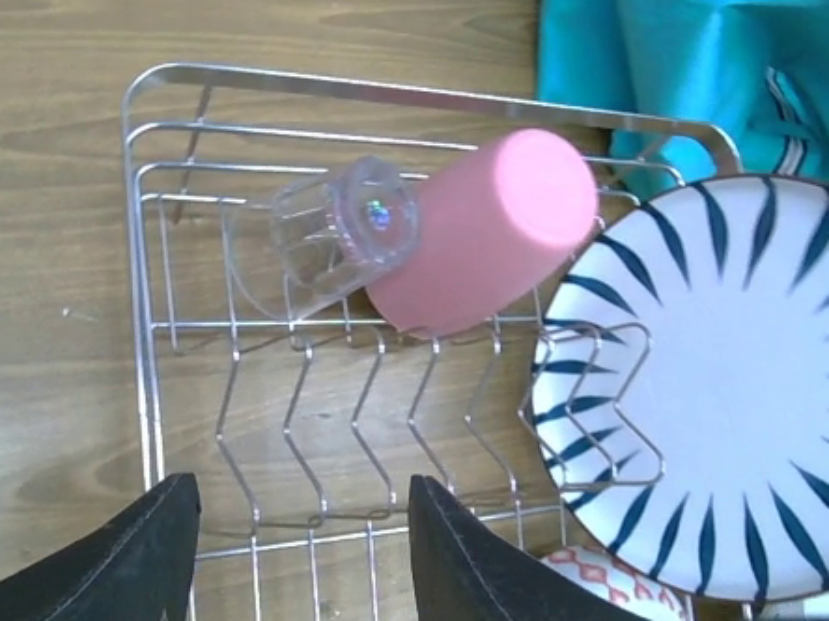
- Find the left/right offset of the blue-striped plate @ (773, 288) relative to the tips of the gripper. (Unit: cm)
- Just about 20.9 centimetres right.
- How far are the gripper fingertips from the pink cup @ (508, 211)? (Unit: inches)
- The pink cup @ (508, 211) is 7.3 inches away.
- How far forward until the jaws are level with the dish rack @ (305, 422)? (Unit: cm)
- That'd be 15.9 centimetres.
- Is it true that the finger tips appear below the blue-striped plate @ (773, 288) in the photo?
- Yes.
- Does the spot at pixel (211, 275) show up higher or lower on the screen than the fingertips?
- The spot at pixel (211, 275) is higher in the image.
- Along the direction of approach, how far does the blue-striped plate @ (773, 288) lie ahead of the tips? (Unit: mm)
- I'd say 172 millimetres.
